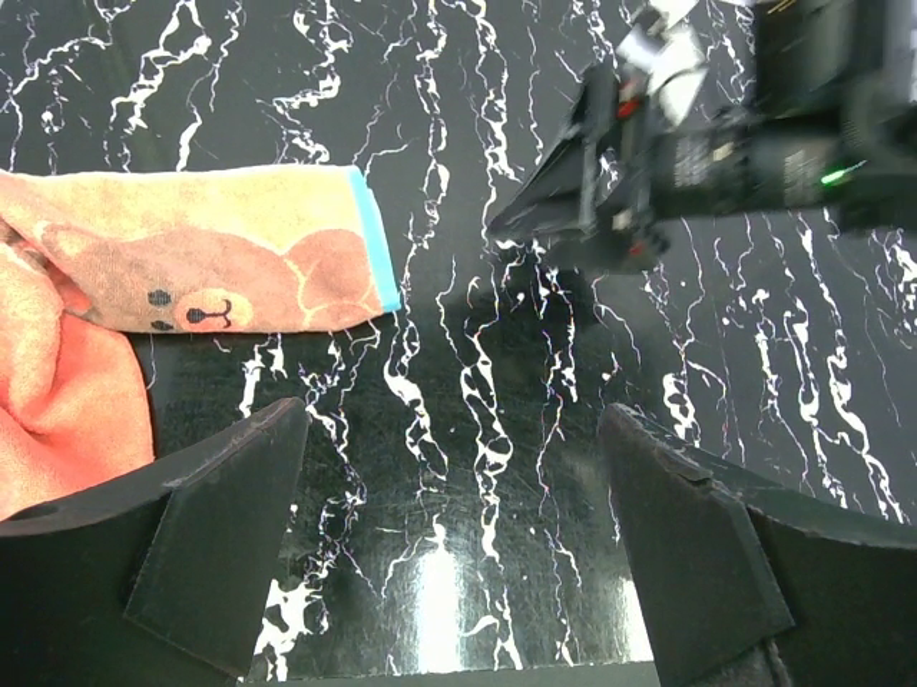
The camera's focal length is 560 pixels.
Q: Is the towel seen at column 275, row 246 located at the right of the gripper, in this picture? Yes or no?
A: no
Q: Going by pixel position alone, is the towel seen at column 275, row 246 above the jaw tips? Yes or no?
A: yes
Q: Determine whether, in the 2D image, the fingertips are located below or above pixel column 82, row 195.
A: below
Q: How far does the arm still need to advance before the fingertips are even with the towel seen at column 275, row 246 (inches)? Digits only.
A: 8.8
